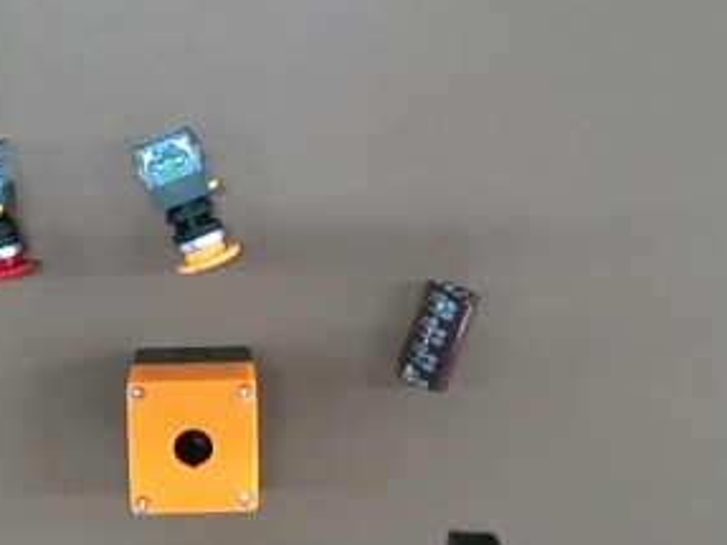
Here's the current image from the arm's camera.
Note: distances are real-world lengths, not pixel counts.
what is distance between the spot at pixel (84, 320) and the spot at pixel (457, 239)
A rough figure will do. Answer: 23 centimetres.
Estimate depth: the spot at pixel (457, 239). A rough figure will do. Answer: 61 centimetres.
What's the distance to the spot at pixel (715, 297) from the camera position? A rough figure will do. Answer: 64 centimetres.
Which is at a greater distance from the camera, the spot at pixel (606, 406) or the spot at pixel (39, 3)? Answer: The spot at pixel (606, 406).
Could you estimate how far the spot at pixel (695, 338) is from the camera? A rough figure will do. Answer: 65 centimetres.
Could you tell me how far apart the spot at pixel (257, 112) and the spot at pixel (606, 406) really are? A rough figure will do. Answer: 29 centimetres.
please estimate depth for the spot at pixel (84, 320)
A rough figure will do. Answer: 58 centimetres.
